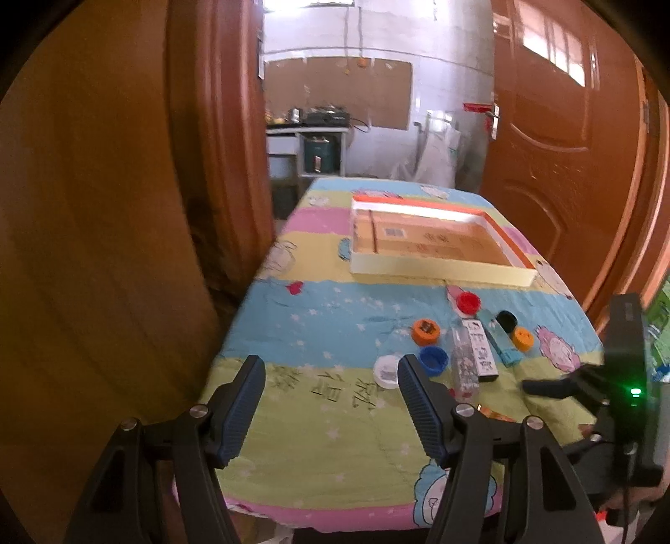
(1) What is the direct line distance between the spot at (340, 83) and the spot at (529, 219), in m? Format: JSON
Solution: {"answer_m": 1.849}
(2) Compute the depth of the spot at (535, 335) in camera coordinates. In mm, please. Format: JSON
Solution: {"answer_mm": 251}
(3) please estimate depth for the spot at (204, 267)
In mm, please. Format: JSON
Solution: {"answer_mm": 241}
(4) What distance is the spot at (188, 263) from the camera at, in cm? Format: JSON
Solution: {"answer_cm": 20.6}
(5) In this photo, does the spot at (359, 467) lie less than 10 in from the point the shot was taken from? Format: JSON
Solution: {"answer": true}
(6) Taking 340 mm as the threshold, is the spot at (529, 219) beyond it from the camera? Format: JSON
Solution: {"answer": true}
